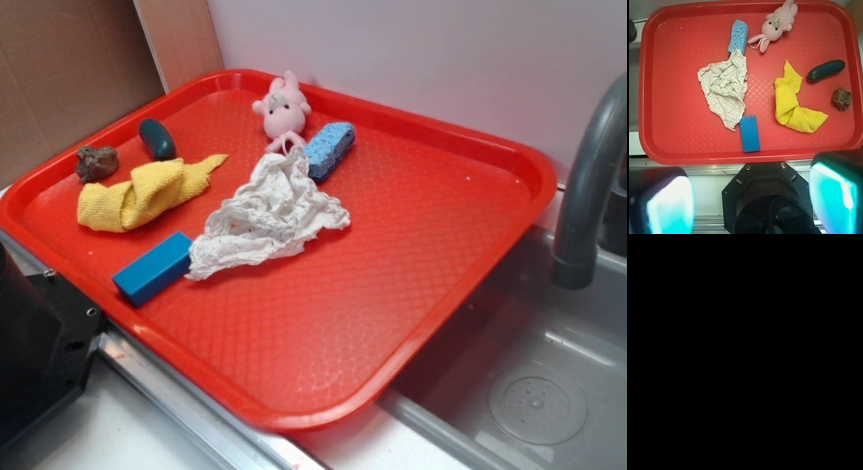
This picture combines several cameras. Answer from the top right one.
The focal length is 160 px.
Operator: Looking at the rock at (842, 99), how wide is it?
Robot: 3.4 cm.
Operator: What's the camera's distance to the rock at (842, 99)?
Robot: 27.0 cm.
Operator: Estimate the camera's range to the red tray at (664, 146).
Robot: 29.5 cm.
